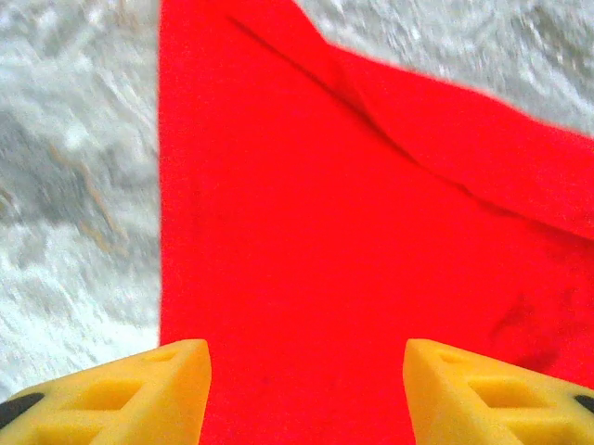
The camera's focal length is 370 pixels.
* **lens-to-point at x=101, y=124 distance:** 20 centimetres
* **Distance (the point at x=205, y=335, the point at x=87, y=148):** 12 centimetres
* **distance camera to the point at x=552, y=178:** 24 centimetres
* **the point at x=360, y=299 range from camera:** 20 centimetres
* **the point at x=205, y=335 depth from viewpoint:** 19 centimetres
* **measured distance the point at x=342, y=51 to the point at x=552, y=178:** 16 centimetres
